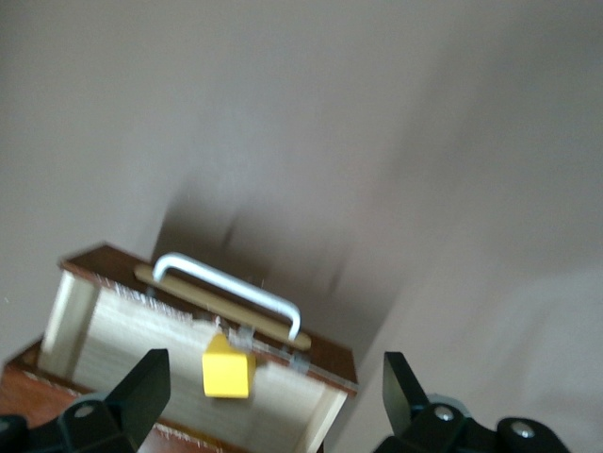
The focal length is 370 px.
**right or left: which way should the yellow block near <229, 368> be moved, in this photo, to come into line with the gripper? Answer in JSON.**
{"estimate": "right"}

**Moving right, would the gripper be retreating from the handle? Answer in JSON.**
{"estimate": true}

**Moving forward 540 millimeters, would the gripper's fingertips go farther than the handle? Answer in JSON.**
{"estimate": true}

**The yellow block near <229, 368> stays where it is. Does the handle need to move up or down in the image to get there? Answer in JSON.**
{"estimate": "down"}

